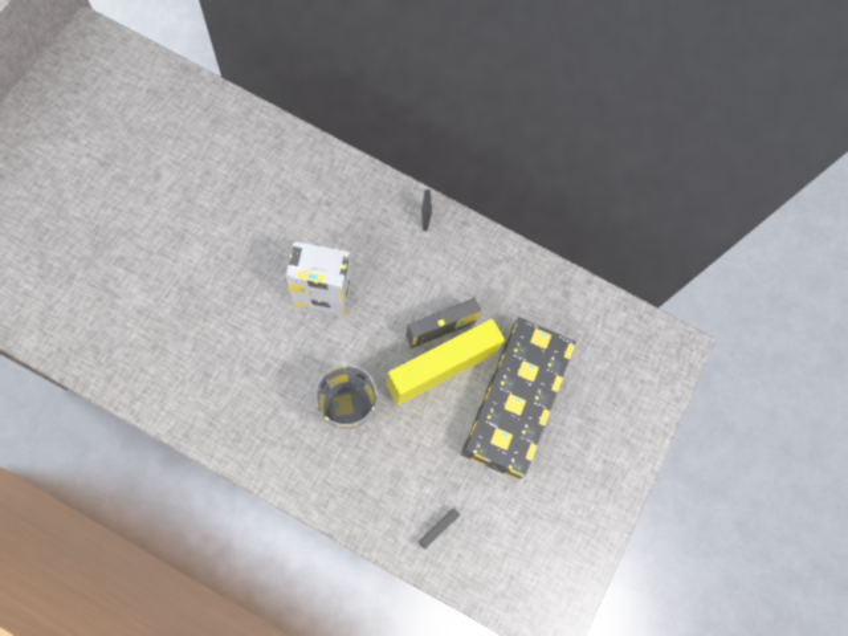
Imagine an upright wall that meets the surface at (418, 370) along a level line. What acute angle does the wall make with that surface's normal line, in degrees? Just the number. 0
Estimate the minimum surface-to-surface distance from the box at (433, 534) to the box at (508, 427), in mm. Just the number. 73
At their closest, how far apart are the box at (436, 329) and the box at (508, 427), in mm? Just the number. 52
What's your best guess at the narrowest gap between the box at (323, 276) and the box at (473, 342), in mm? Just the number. 121
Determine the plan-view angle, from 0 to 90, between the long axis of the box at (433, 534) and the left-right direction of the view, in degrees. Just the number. 43
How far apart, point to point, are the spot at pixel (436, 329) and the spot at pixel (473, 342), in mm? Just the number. 60
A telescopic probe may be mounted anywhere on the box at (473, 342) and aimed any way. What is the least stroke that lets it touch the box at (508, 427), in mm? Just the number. 8
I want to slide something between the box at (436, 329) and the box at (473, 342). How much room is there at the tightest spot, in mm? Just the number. 21
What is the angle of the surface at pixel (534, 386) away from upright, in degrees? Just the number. 90
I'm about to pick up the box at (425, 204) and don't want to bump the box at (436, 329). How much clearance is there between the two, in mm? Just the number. 140
